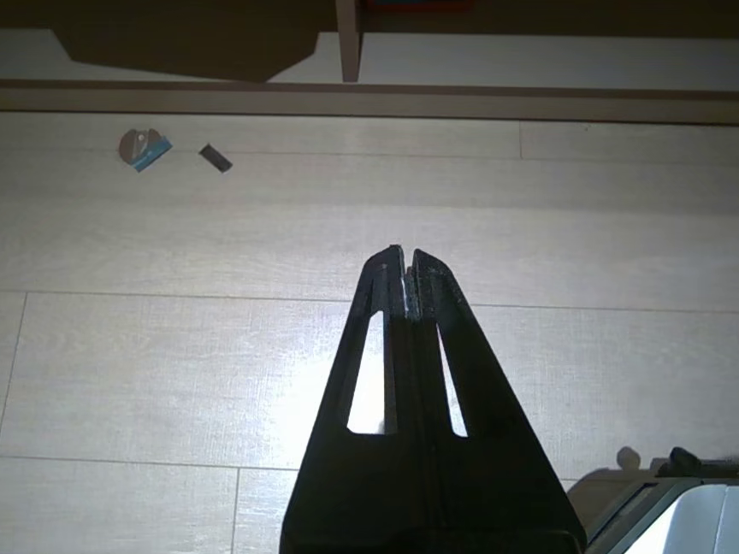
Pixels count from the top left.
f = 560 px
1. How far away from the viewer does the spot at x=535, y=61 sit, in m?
0.651
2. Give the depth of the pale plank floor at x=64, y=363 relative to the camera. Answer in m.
0.629
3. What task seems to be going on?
Possibly picking up small items from the floor
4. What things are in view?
A black gripper, a pale plank floor, two small objects lying on it, the bottom edge of some furniture, and part of a white and black object in the lower right corner.
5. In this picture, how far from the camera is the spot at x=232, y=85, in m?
0.653
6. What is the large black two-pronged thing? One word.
Gripper
